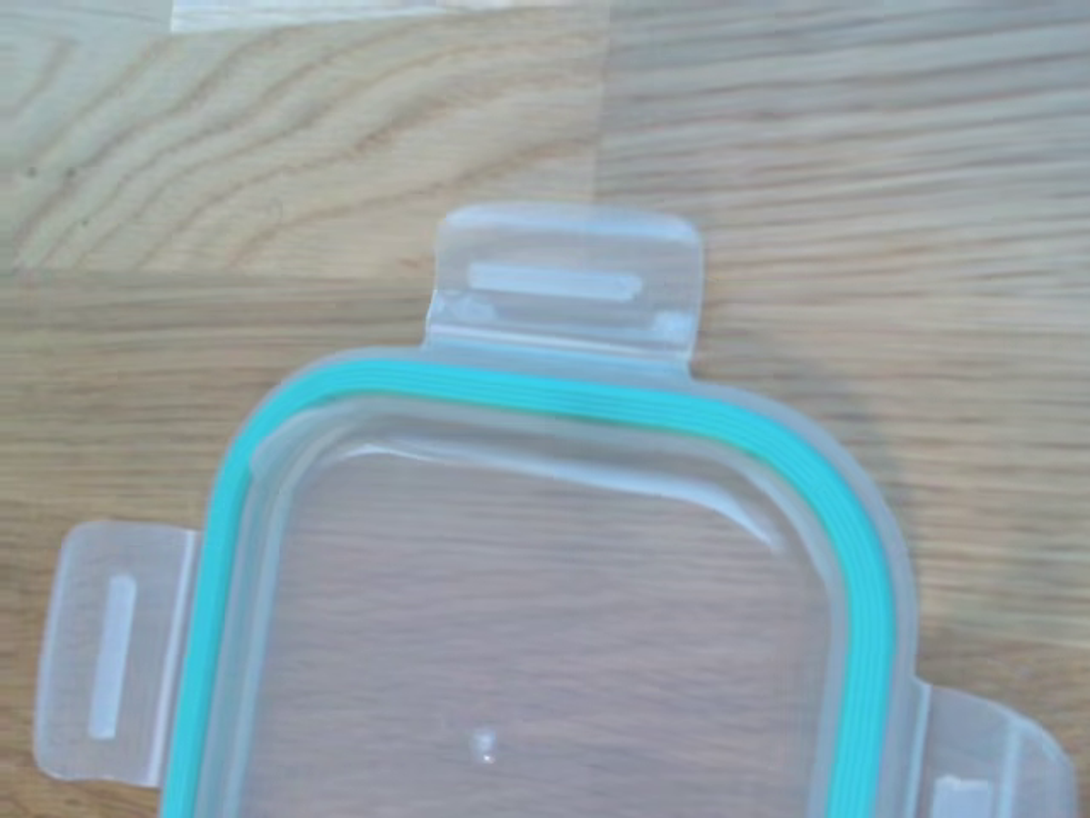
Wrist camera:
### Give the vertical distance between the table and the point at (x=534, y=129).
It's 0.0 cm up.

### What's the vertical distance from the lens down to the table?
It's 16.7 cm up.

